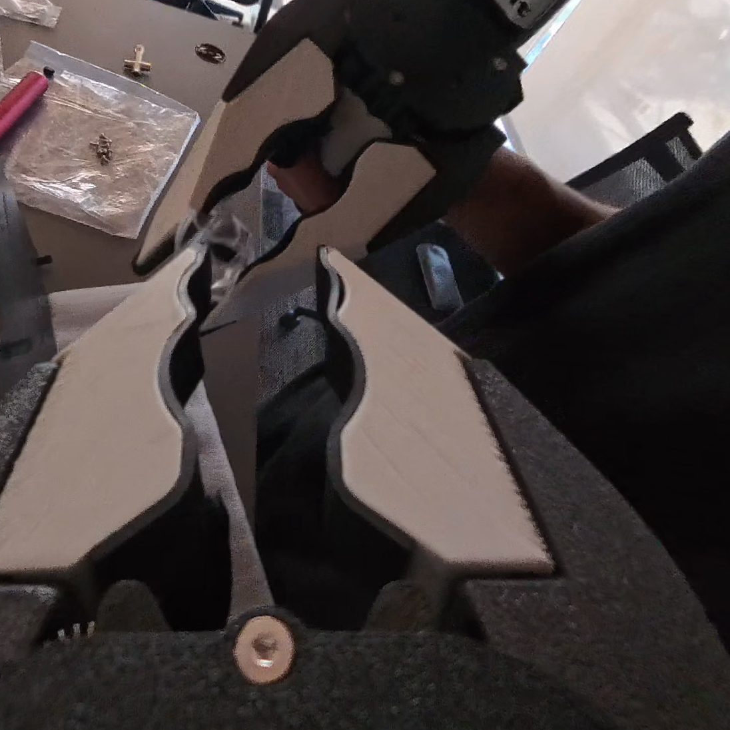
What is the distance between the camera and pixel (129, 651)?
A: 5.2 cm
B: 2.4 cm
A: 5.2 cm
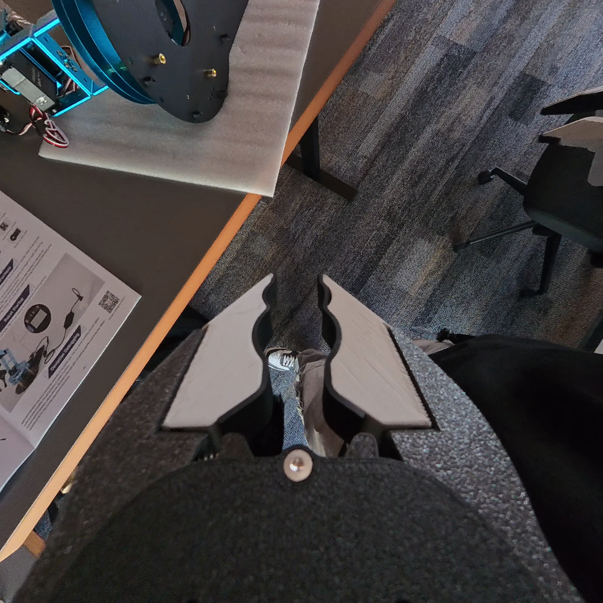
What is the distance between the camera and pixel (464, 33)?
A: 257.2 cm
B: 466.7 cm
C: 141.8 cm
C: 141.8 cm
